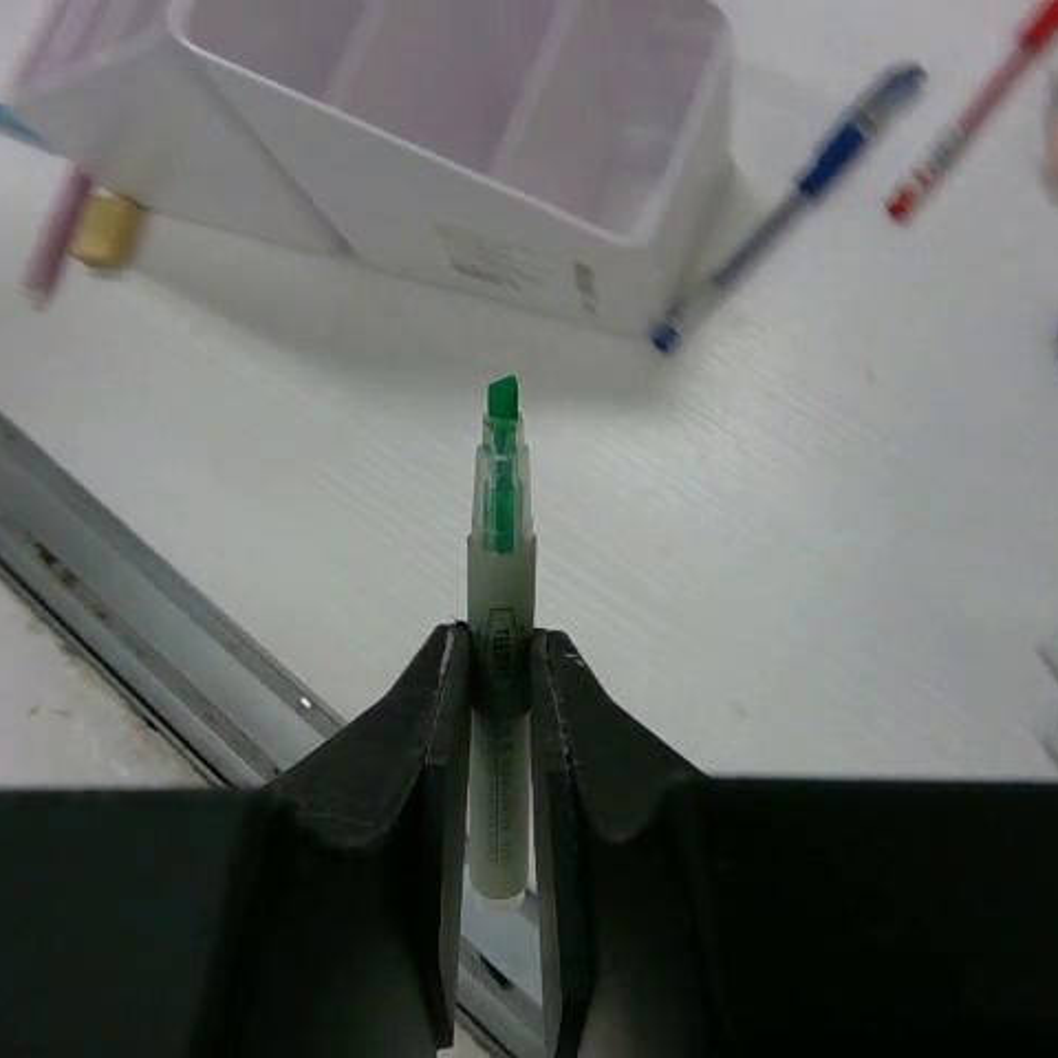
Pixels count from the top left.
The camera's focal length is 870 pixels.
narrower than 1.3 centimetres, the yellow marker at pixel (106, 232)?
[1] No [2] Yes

1

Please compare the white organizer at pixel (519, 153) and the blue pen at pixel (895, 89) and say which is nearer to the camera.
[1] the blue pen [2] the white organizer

2

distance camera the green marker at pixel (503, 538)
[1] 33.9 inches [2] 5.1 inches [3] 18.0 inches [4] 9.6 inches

2

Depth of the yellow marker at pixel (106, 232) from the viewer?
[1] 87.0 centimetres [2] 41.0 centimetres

2

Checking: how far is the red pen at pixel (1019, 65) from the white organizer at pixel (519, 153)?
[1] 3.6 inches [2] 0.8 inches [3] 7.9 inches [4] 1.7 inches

3

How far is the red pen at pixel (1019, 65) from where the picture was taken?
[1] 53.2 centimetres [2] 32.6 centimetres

2

